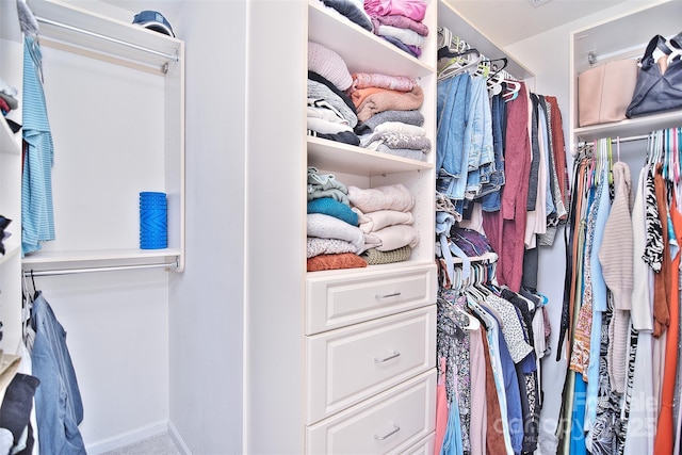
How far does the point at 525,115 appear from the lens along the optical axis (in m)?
1.61

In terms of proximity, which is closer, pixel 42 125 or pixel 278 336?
pixel 278 336

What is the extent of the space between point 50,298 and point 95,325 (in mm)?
228

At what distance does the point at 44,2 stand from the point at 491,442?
2.43 meters

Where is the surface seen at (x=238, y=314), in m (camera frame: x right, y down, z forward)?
(-0.38, 0.32, 1.23)

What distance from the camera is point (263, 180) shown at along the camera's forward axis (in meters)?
1.09

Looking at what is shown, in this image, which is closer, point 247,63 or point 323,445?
point 323,445

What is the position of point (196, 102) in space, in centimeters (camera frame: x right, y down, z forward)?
(-65, -56, 151)

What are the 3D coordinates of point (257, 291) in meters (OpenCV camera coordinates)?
(-0.28, 0.22, 1.13)

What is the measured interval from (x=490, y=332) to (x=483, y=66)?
1195 millimetres

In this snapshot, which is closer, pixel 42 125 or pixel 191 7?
pixel 42 125

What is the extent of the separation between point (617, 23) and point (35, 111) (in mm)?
2437

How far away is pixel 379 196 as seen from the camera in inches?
48.4

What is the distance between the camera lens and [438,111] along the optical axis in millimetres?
1537

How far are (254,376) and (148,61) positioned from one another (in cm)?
163

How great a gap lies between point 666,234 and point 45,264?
2.66 meters

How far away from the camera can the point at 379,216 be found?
1212mm

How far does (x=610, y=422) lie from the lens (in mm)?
1485

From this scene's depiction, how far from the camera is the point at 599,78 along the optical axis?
1.60 meters

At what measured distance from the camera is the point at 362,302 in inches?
39.9

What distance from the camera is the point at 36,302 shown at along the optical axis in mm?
1240

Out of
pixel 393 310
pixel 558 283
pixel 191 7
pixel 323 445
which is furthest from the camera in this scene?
pixel 558 283

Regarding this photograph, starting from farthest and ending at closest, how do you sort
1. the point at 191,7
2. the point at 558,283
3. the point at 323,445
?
1. the point at 558,283
2. the point at 191,7
3. the point at 323,445
